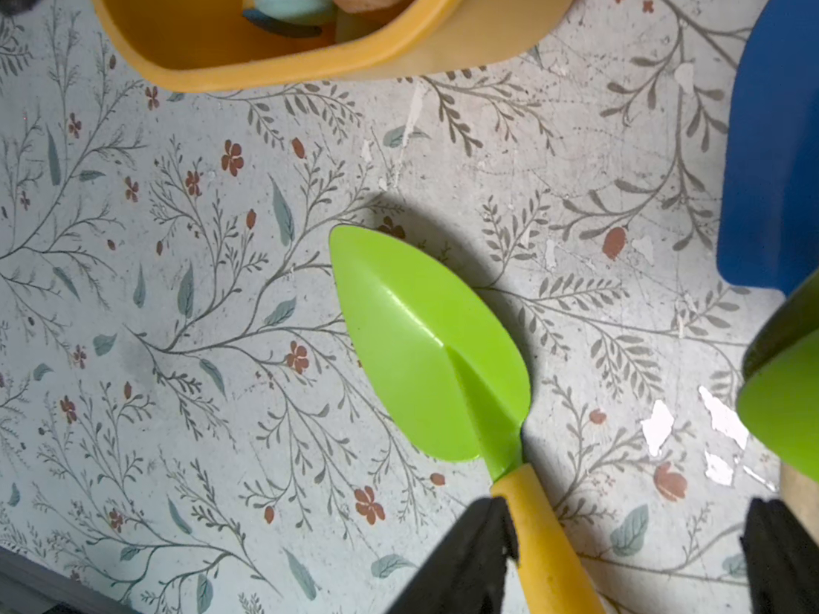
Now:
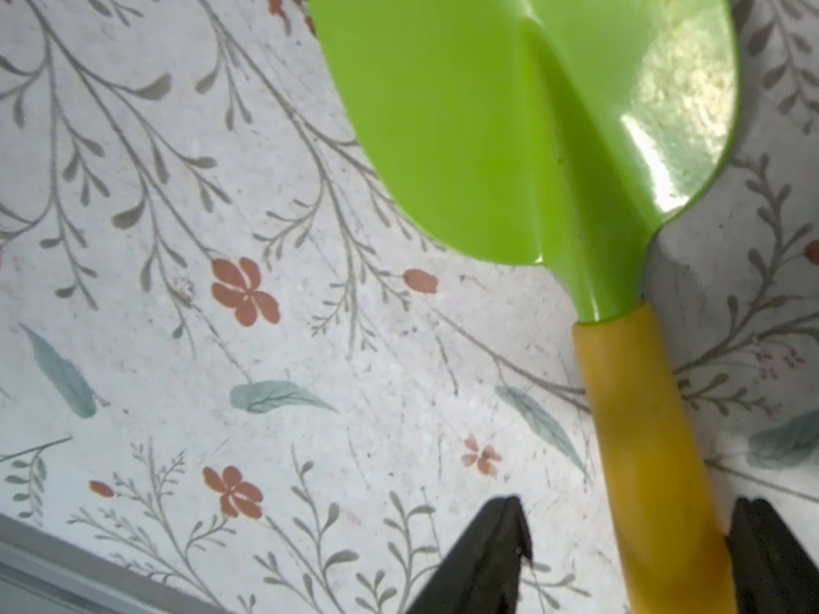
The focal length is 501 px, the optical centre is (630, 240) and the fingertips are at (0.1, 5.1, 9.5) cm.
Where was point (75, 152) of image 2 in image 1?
[298, 449]
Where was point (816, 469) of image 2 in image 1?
[650, 550]
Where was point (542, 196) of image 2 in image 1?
[466, 423]
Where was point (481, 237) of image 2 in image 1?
[449, 450]
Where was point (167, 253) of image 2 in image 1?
[336, 491]
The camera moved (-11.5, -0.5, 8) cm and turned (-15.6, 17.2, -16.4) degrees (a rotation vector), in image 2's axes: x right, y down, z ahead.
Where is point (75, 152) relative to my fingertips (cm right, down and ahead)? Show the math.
In image 1: (298, 449)
Lens distortion: small
Corrected for the turn = (298, 449) rotated by (15.6, -17.2, 16.4) degrees = (7, 194)
Parallax in x = 7 - 75 = -68 px
Pixels from centre = 7 - 630 = -623 px
Depth = (focal length * move right - pixels from centre * move ahead) / parallax = (501 * (-11.5) - (-623) * 8) / (-68) = (-5761.5 - (-4984)) / (-68) = -777.5 / (-68) = 11.4 cm
Right of the camera = (x - centre x) * depth / focal length = (75 - 630) * 11.4 / 501 = -12.6 cm
Down from the camera = (y - centre y) * depth / focal length = (152 - 240) * 11.4 / 501 = -2.0 cm
From the fingertips = (right, down, depth) - fingertips = (-12.6, -2.0, 11.4) - (0.1, 5.1, 9.5) = (-12.7, -7.1, 1.9) cm
Is that point where the fingertips would close? no
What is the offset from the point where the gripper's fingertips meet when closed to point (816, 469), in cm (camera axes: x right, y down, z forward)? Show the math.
In image 1: (650, 550)
Lens distortion: small
Corrected for the turn = (650, 550) rotated by (15.6, -17.2, 16.4) degrees = (439, 370)
Parallax in x = 439 - 816 = -377 px
Pixels from centre = 439 - 630 = -191 px
Depth = (focal length * move right - pixels from centre * move ahead) / parallax = (501 * (-11.5) - (-191) * 8) / (-377) = (-5761.5 - (-1528)) / (-377) = -4233.5 / (-377) = 11.2 cm
Right of the camera ~ 4.2 cm
Down from the camera ~ 4.8 cm
From the fingertips = (right, down, depth) - fingertips = (4.2, 4.8, 11.2) - (0.1, 5.1, 9.5) = (4.1, -0.3, 1.7) cm
Is that point where the fingertips would close? no
